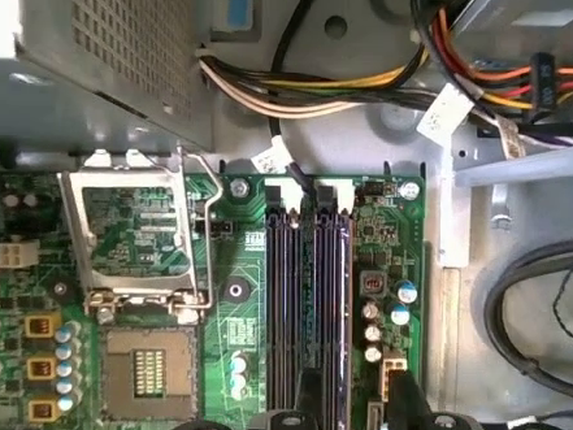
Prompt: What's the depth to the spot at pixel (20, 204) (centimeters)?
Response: Approximately 22.3 cm

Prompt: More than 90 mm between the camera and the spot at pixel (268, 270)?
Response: Yep

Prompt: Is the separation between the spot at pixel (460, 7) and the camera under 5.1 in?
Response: Nope

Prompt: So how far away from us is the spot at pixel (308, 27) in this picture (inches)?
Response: Approximately 9.0 in

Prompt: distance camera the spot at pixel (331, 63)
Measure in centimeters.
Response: Approximately 22.7 cm

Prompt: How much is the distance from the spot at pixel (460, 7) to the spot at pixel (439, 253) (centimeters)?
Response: Approximately 10.4 cm

